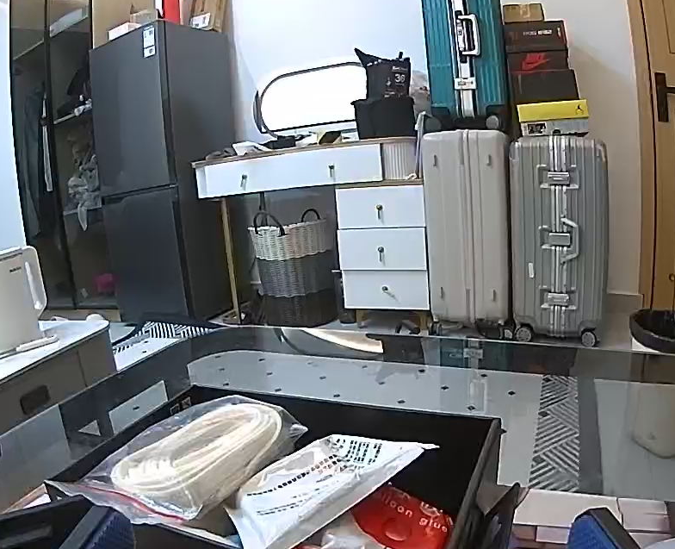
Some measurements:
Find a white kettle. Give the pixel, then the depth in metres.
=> column 9, row 296, 1.03 m
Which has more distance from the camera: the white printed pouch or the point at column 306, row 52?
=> Looks like the point at column 306, row 52.
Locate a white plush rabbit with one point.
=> I don't see the white plush rabbit anywhere in the frame.
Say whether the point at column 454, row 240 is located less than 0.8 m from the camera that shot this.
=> no
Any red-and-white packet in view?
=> yes
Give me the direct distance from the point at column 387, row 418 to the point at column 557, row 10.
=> About 2.31 m, straight-line.
